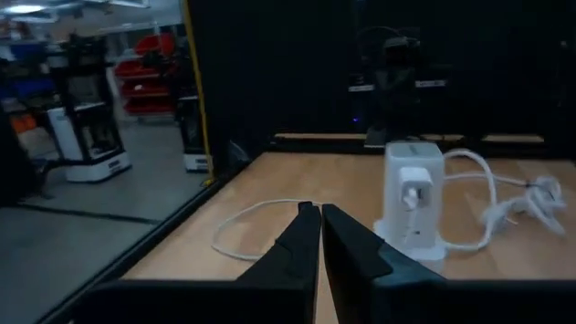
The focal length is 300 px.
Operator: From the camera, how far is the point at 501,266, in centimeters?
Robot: Somewhere near 36.3 cm.
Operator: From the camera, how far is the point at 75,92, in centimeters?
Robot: Somewhere near 260.6 cm.
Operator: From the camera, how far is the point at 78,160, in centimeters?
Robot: Somewhere near 278.3 cm.
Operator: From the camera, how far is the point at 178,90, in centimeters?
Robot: Somewhere near 265.2 cm.
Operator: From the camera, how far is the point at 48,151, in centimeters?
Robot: Somewhere near 300.6 cm.
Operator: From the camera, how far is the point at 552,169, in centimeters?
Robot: Somewhere near 59.6 cm.
